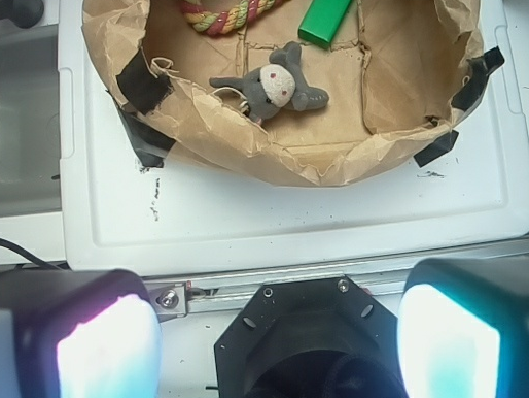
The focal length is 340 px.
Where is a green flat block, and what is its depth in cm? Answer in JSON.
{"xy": [327, 9], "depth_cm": 28.5}
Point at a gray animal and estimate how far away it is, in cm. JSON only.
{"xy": [274, 89], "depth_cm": 25.1}
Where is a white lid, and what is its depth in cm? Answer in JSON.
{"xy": [292, 228], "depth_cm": 28.2}
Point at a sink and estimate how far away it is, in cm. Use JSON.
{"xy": [0, 135], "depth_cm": 32.4}
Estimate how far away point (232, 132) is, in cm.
17.1
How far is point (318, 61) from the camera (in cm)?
29.7
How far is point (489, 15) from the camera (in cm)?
29.6
